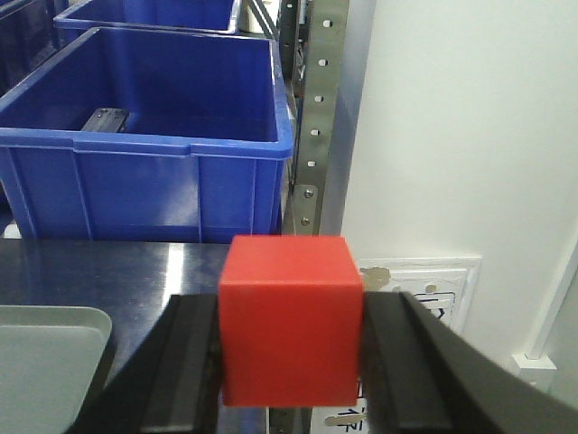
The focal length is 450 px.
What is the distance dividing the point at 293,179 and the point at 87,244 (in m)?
0.315

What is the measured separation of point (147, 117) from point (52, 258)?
1.558ft

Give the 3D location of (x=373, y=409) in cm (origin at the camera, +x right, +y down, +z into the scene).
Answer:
(1.7, 4.2, 9.2)

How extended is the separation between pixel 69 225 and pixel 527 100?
0.728 meters

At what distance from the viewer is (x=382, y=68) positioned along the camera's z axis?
0.708 meters

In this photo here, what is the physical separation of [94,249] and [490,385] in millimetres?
531

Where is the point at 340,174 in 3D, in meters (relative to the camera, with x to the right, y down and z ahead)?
(0.096, -0.053, 0.824)

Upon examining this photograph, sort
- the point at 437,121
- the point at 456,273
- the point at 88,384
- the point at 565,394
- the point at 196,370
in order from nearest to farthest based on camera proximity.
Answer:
the point at 196,370
the point at 88,384
the point at 437,121
the point at 456,273
the point at 565,394

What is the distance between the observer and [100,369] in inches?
14.31

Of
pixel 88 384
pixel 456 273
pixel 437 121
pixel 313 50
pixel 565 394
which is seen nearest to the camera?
pixel 88 384

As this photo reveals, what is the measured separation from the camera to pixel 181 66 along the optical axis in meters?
0.890

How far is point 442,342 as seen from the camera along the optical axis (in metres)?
0.085

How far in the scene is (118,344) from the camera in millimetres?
400

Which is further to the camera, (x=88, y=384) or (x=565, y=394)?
(x=565, y=394)

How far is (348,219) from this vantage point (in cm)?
81.7

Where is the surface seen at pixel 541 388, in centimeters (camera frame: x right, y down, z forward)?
(57.2, 41.7, 101.8)

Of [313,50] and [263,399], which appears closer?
[263,399]

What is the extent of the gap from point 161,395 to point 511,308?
40.40 inches

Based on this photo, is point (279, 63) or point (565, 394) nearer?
point (279, 63)

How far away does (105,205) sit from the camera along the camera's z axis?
0.538 m

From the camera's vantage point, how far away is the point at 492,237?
2.854 feet

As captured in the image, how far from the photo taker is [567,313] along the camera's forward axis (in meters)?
0.942

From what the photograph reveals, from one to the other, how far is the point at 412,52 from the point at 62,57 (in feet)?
1.768
